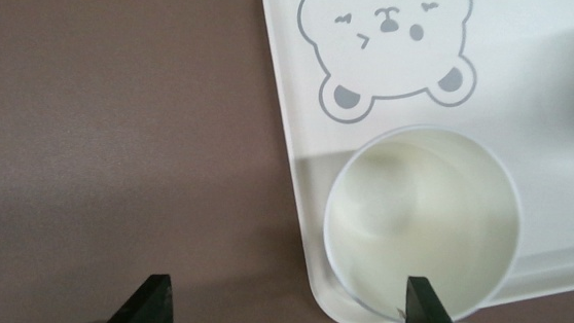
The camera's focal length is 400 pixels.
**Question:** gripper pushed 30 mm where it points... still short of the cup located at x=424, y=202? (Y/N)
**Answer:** Y

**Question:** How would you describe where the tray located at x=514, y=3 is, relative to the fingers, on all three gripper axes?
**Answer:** Move the gripper 131 mm right, 142 mm up and 87 mm forward.

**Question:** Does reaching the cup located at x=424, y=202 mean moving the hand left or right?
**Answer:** Confirmed: right.

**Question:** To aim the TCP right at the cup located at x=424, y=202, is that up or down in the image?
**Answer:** Up.

